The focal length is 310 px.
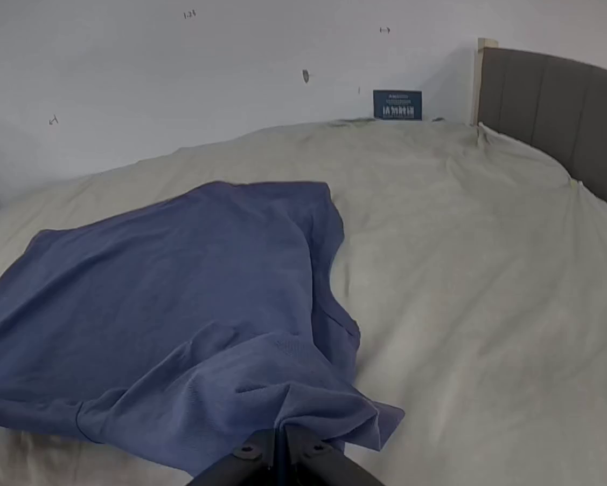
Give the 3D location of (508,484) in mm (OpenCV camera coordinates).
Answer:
(161, 169, 146)

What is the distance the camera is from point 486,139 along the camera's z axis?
71.3 centimetres

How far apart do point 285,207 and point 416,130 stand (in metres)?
0.611

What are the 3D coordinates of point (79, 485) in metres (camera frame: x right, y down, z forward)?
(-0.199, 0.204, 0.159)

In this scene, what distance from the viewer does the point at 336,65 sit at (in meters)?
0.924

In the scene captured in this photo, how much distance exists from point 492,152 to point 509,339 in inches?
22.43

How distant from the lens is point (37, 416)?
0.169 metres

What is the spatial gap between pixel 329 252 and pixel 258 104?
0.799 metres

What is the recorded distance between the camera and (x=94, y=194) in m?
0.735

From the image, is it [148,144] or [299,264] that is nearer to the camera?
[299,264]

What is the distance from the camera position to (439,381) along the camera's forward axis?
228mm

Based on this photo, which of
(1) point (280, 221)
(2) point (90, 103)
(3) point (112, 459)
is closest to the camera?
(3) point (112, 459)

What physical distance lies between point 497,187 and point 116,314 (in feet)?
2.074

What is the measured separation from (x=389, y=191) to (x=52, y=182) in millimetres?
1353

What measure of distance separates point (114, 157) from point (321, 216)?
101.1cm

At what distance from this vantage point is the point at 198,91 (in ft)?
3.078

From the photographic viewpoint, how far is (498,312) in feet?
0.904

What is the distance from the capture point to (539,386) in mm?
205

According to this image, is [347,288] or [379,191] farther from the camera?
[379,191]

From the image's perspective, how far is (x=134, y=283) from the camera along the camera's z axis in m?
0.339

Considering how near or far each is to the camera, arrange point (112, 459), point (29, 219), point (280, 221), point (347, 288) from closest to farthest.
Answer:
point (112, 459)
point (347, 288)
point (280, 221)
point (29, 219)

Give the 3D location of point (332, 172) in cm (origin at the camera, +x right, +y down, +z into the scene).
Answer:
(5.7, -13.7, 59.0)

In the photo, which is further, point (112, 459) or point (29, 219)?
point (29, 219)
